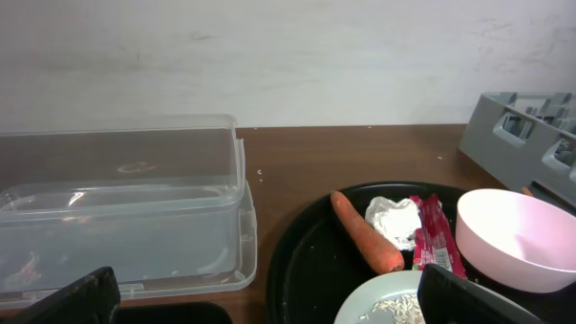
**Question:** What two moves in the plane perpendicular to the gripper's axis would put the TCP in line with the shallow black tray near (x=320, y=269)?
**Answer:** 4.9 centimeters right and 15.5 centimeters down.

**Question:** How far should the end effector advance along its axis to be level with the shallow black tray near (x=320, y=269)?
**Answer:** ~17.0 centimeters.

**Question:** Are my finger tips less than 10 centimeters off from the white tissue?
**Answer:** No.

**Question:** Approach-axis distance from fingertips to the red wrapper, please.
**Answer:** ~19.8 centimeters.

